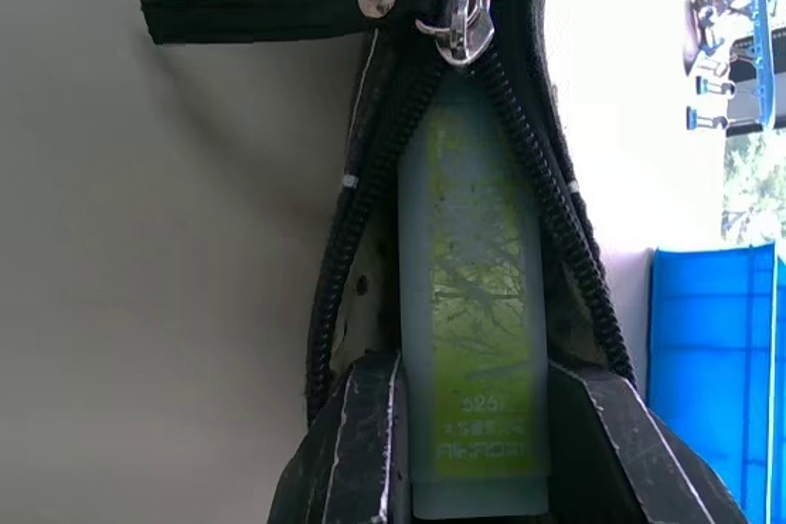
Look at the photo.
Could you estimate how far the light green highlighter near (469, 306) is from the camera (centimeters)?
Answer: roughly 8.9 centimeters
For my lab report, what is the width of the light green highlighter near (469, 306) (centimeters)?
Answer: roughly 2.3 centimeters
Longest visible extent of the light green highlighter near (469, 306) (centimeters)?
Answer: roughly 6.7 centimeters
